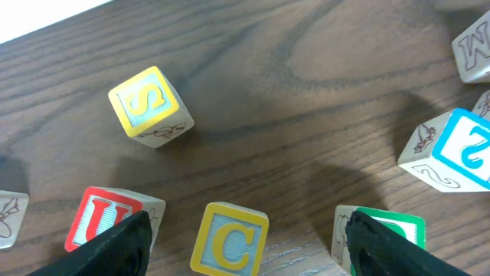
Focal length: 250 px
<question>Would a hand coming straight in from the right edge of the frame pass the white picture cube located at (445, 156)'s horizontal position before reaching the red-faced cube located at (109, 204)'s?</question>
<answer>Yes.</answer>
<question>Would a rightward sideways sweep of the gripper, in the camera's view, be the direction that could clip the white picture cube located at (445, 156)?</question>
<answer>Yes.</answer>
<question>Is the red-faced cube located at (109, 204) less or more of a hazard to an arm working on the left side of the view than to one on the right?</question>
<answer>More.</answer>
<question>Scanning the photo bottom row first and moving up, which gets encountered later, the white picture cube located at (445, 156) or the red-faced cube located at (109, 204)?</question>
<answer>The white picture cube.</answer>
